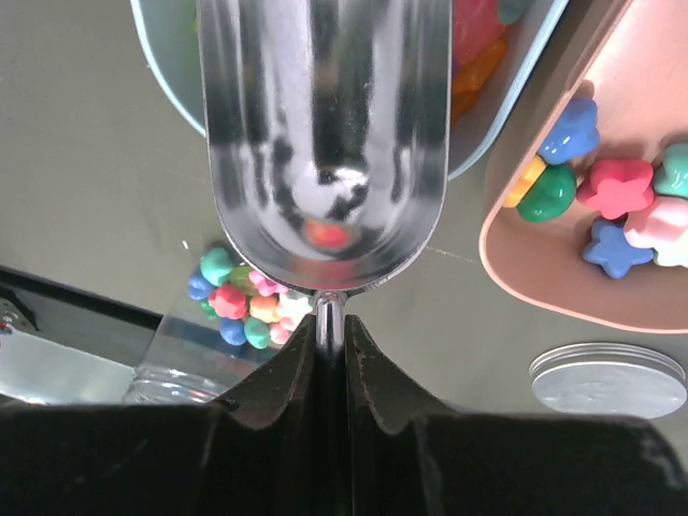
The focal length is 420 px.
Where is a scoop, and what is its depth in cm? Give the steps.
Pixel: (326, 91)
Edges: (211, 172), (445, 172)
Size in the image = 445 − 211 = 234 px
Real size ≈ 6.6 cm
Distance = focal length × real size ÷ size in the image = 420 × 6.6 ÷ 234 = 11.8 cm
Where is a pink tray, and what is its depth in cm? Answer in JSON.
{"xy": [615, 51], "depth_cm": 12.3}
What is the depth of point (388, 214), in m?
0.127
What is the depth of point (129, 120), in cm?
20.1
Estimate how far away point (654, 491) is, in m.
0.030
